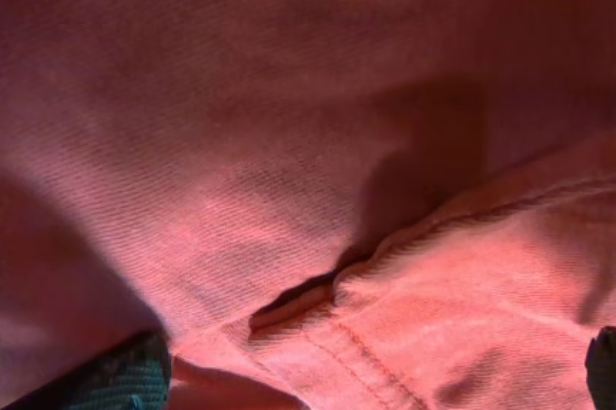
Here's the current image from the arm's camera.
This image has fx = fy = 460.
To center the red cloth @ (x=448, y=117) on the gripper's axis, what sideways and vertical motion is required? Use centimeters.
1.3 centimeters to the right, 4.8 centimeters up

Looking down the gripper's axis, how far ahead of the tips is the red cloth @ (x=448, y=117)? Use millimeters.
Approximately 6 millimeters

